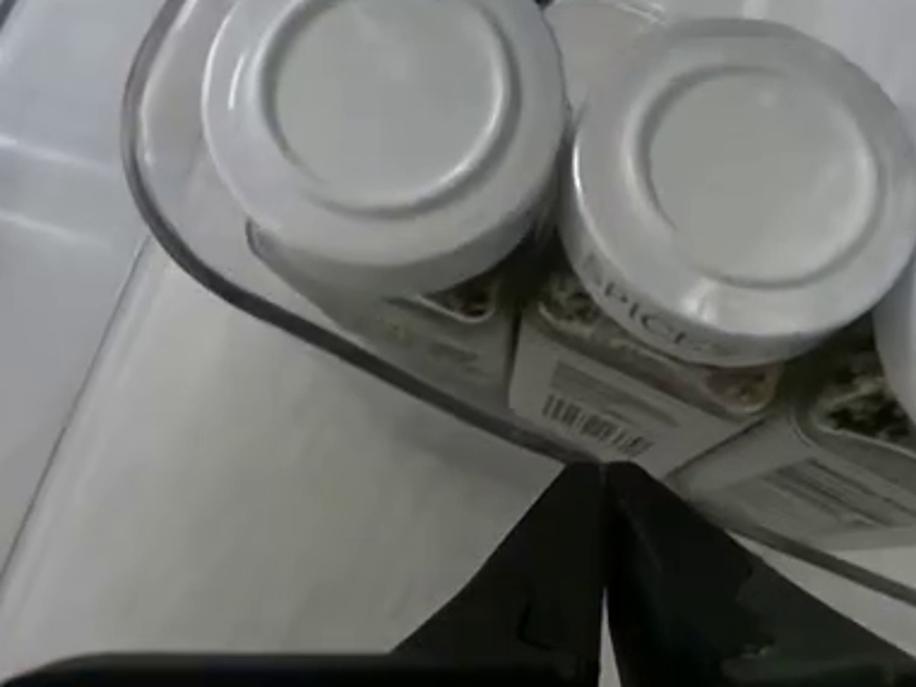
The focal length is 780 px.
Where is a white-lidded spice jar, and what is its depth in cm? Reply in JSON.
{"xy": [383, 75], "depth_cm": 9.7}
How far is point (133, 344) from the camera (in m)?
0.200
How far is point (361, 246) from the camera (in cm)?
9.2
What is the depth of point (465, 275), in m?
0.101
